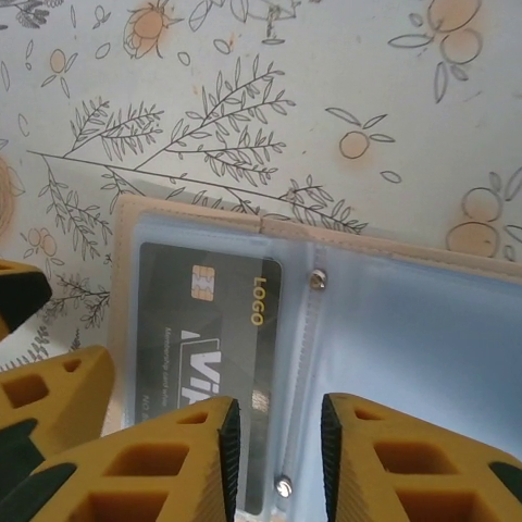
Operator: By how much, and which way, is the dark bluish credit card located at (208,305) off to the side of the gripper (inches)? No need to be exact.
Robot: Left 1in.
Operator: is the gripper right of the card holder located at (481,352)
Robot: No.
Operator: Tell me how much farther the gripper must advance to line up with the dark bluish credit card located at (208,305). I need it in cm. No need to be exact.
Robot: 5cm.
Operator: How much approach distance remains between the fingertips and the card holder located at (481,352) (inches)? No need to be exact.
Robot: 1in.
